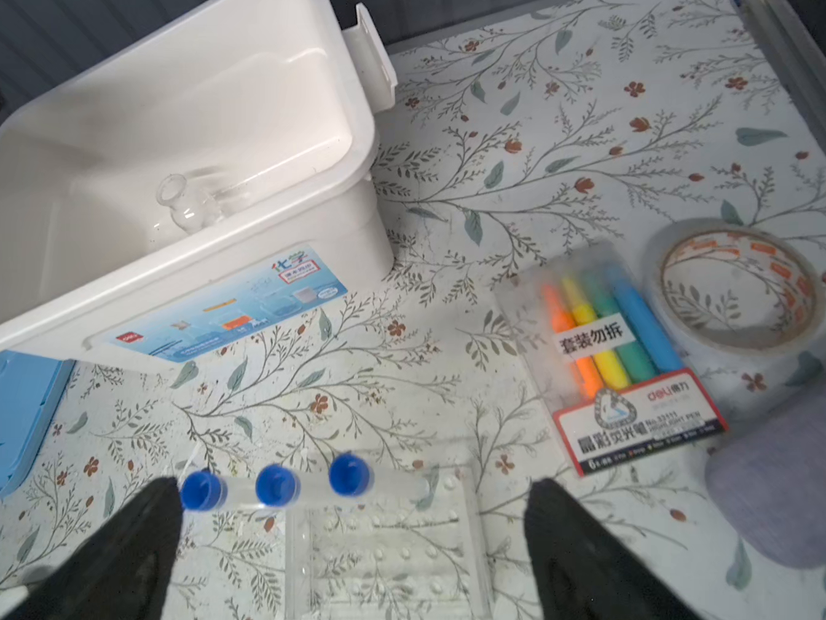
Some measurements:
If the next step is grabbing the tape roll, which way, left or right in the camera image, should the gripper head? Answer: Right
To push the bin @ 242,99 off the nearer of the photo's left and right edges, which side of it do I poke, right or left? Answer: Right
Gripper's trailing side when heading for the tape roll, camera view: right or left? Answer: Left
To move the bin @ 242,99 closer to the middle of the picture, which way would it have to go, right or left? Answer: Right
